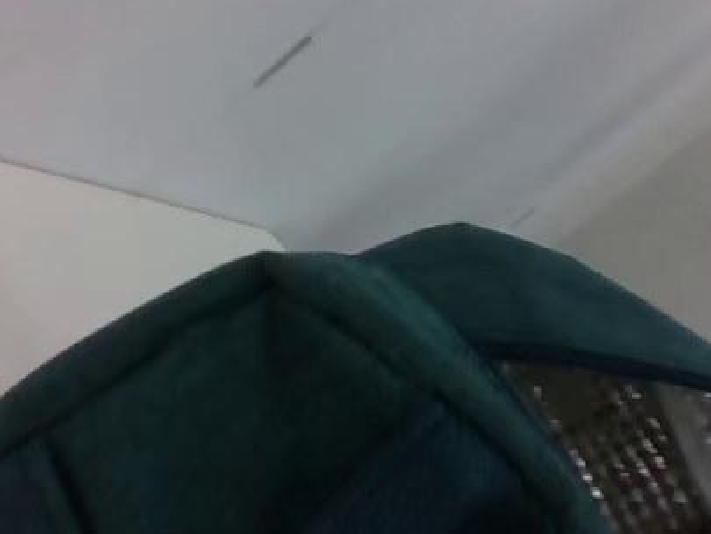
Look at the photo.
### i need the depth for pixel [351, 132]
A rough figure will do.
about 75 centimeters

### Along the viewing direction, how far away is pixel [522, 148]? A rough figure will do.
about 103 centimeters

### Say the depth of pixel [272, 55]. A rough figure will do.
about 59 centimeters

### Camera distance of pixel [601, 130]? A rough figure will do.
about 115 centimeters

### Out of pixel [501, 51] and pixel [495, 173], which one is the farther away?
pixel [495, 173]

